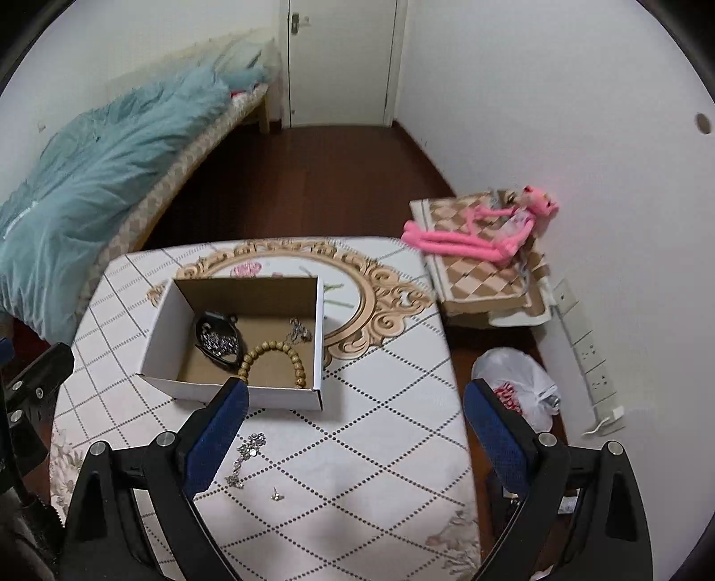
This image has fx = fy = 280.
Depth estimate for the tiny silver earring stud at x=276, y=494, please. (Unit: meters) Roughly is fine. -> Around 0.21 meters.
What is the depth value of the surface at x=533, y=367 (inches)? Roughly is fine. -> Around 24 inches.
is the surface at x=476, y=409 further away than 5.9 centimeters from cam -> Yes.
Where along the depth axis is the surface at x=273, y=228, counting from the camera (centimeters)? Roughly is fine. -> Around 110 centimeters.
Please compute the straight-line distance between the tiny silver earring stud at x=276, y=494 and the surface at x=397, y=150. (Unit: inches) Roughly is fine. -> Around 77 inches.
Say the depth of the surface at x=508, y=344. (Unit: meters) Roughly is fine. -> Around 0.81 meters.
